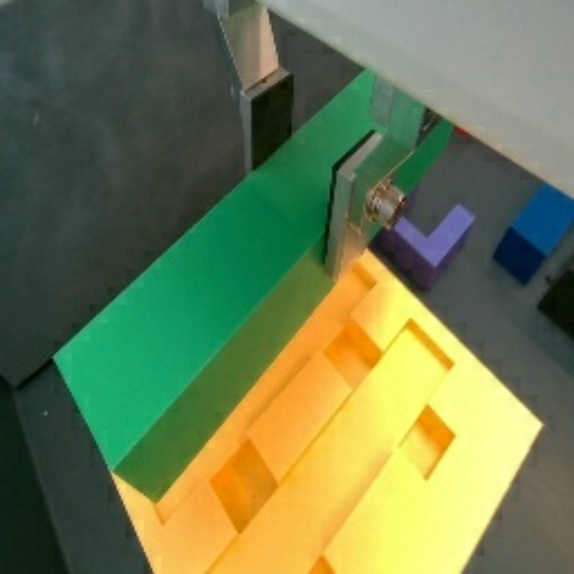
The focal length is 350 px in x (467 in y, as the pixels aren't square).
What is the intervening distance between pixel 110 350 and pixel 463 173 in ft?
1.39

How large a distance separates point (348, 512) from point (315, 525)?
0.89 inches

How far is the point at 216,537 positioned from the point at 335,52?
42.2 centimetres

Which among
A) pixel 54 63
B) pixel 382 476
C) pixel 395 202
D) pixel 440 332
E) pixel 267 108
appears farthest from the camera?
pixel 54 63

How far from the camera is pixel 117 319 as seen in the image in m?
0.11

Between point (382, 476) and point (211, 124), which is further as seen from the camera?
point (211, 124)

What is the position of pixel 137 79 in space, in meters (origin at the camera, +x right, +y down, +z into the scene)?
(-0.138, -0.152, 0.337)

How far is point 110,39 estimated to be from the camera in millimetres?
323

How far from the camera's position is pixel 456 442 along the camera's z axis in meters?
0.23

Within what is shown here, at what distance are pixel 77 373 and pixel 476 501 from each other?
0.23m

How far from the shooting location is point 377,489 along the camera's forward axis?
220mm

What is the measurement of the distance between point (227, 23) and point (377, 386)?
208 mm

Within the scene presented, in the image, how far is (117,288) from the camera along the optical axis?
0.34 metres

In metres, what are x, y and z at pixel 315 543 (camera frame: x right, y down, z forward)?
(0.022, 0.119, 0.217)

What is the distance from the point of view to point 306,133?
15.1 centimetres

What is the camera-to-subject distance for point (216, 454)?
0.24 metres

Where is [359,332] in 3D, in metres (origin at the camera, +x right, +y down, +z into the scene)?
(0.062, 0.025, 0.273)

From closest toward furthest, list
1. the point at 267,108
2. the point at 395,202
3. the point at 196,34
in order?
1. the point at 395,202
2. the point at 267,108
3. the point at 196,34

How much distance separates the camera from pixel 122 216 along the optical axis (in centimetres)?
34.1

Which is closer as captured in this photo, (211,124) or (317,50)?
(211,124)

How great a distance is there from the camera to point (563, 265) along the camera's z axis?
35.1 cm

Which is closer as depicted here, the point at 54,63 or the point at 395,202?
the point at 395,202

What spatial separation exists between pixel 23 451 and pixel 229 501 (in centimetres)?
18.1
